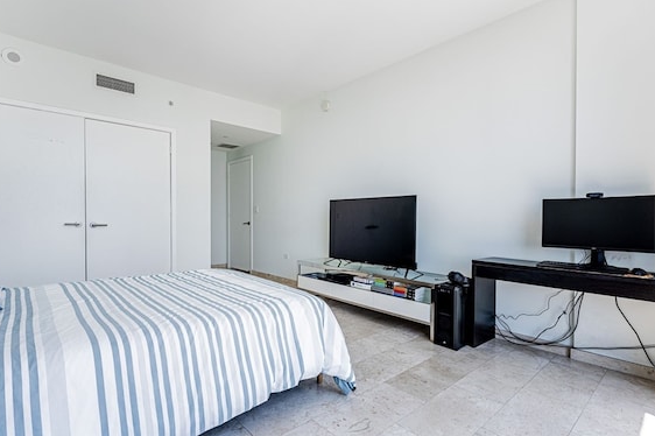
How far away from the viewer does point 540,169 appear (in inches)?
106

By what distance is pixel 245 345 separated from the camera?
1.52 m

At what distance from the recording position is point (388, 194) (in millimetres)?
3733

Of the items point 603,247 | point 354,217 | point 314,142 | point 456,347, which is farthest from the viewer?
point 314,142

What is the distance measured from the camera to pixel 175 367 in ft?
4.27

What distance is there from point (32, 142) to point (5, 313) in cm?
248

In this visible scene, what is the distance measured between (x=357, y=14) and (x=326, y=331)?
2520mm

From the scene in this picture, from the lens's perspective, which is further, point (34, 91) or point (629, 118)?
point (34, 91)

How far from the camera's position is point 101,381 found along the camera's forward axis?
1119mm

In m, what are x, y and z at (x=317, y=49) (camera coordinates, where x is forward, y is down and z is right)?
(3.35, -1.69, -0.11)

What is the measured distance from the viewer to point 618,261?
234 cm

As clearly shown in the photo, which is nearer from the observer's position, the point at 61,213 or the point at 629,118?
the point at 629,118

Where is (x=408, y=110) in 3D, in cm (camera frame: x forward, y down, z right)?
(357, -115, 86)

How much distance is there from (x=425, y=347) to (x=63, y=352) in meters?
2.38

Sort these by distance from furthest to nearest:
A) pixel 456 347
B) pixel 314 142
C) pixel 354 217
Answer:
pixel 314 142 > pixel 354 217 > pixel 456 347

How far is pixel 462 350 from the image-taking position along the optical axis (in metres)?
2.61

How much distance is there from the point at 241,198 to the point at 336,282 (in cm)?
307

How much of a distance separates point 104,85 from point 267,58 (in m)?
1.82

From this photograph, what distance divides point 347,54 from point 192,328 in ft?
10.2

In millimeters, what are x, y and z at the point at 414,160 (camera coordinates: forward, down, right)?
(3517, -604, 910)

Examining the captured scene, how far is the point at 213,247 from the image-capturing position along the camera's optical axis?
6.29m

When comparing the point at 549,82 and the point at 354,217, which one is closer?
the point at 549,82

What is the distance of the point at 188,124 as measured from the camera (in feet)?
13.8
